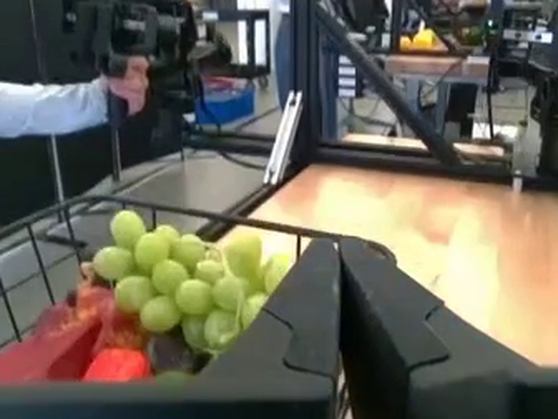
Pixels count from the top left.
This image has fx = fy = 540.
### The spot at column 258, row 130 and the grapes located at column 180, row 281: distance?
65 cm

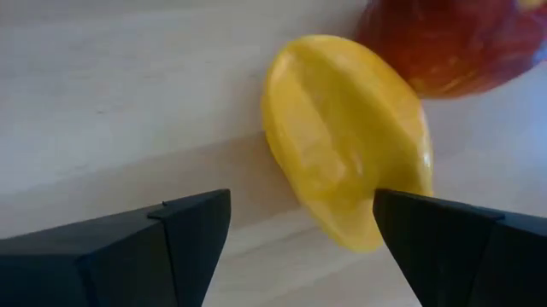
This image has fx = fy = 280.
### The red apple located at column 452, row 43 and the yellow mango located at column 347, row 136: distance?
5 cm

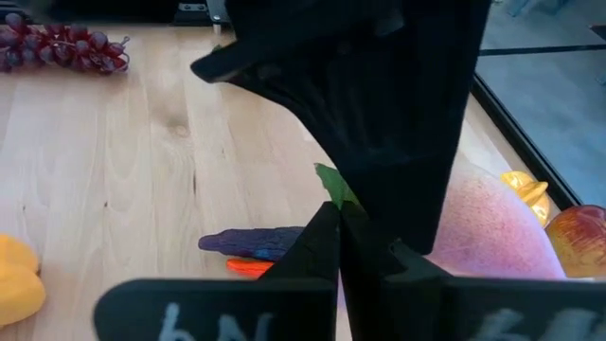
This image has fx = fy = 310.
### The spot at column 556, row 19 and the small green leaf located at column 333, row 185: distance?
393 cm

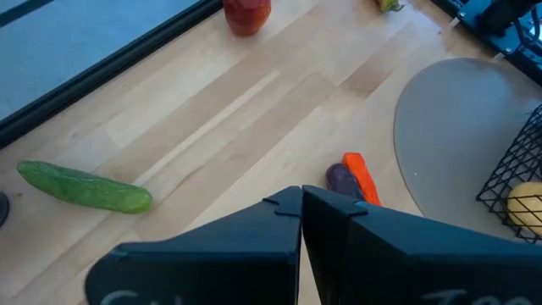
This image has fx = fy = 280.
### The spot at column 407, row 98 and the spot at column 417, row 129: distance?
6 cm

